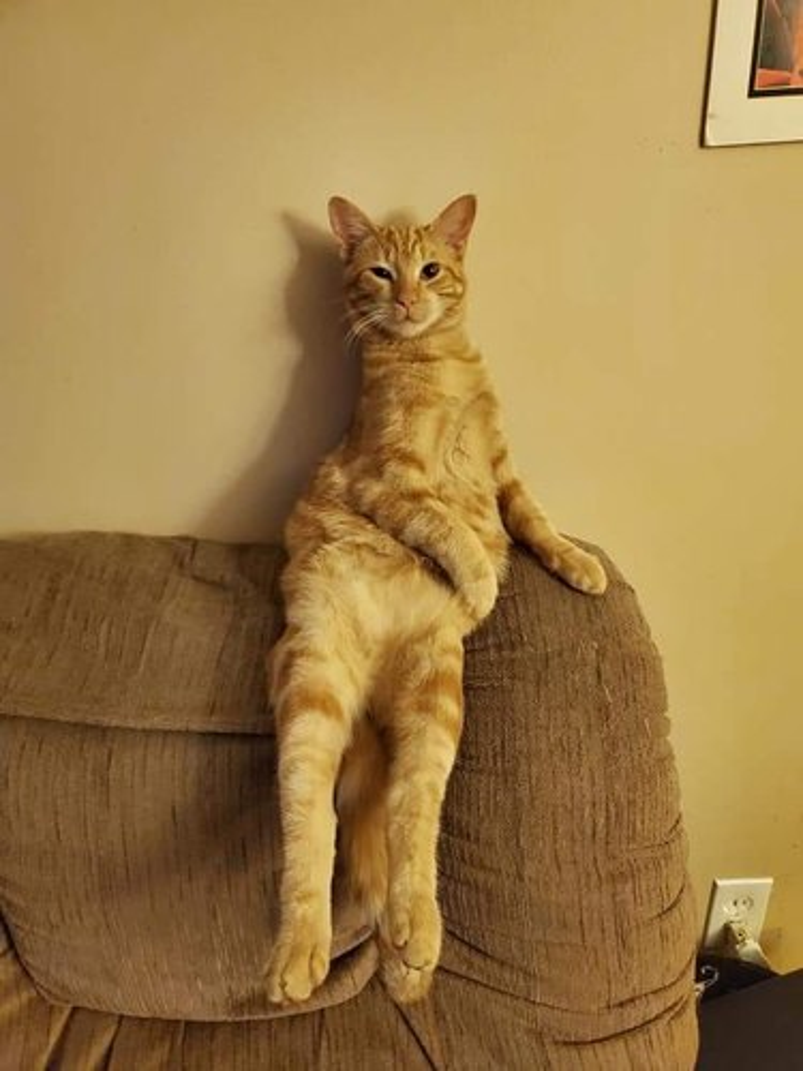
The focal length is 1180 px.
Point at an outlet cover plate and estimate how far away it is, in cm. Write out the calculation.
Pixel: (735, 907)
Edge pixels: (703, 939), (771, 879)
Apparent size = √((771 - 703)² + (939 - 879)²) = 91 px
True size ≈ 10.2 cm
Depth = focal length · true size / apparent size = 1180 · 10.2 / 91 = 132.3 cm
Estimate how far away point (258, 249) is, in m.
1.066
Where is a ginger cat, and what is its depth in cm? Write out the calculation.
Pixel: (390, 600)
Edge pixels: (300, 999), (455, 202)
Apparent size = √((455 - 300)² + (999 - 202)²) = 812 px
True size ≈ 70.3 cm
Depth = focal length · true size / apparent size = 1180 · 70.3 / 812 = 102.2 cm
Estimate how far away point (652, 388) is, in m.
1.111
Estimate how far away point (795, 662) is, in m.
1.216
